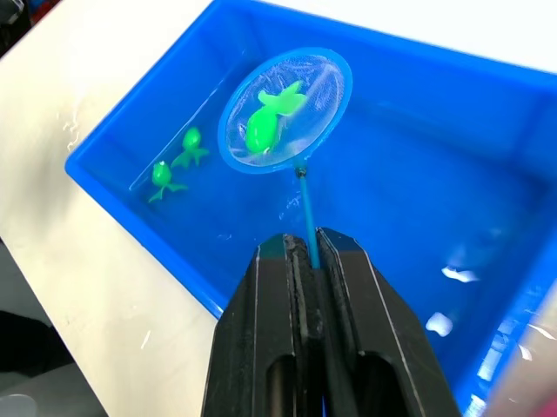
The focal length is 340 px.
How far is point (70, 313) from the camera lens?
0.981 ft

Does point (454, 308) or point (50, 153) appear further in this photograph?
point (50, 153)

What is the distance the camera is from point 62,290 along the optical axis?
0.31 metres

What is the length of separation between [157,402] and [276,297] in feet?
0.74

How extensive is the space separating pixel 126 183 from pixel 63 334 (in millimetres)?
142

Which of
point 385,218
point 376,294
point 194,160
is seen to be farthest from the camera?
point 194,160

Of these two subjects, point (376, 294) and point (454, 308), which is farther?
point (454, 308)

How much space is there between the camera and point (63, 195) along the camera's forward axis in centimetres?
37.6

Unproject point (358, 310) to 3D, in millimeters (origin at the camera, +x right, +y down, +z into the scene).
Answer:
(14, 18, 60)

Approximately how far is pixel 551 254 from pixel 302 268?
13.6cm

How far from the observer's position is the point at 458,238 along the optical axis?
202 millimetres

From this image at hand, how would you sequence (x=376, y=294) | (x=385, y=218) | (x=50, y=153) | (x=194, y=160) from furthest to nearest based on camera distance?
(x=50, y=153) → (x=194, y=160) → (x=385, y=218) → (x=376, y=294)

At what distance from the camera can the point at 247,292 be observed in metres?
0.07

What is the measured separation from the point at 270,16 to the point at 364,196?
0.15 m

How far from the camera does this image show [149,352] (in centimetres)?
25.5

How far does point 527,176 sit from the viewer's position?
7.94 inches

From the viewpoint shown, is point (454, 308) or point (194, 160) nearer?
point (454, 308)

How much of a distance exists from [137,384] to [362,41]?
0.924ft

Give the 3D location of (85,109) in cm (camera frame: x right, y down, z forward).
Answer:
(-24.8, -12.4, 43.6)

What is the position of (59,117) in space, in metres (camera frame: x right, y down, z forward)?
(-0.292, -0.118, 0.451)

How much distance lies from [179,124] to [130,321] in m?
0.17

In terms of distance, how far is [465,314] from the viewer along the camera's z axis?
7.31 inches

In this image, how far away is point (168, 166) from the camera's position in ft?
1.00
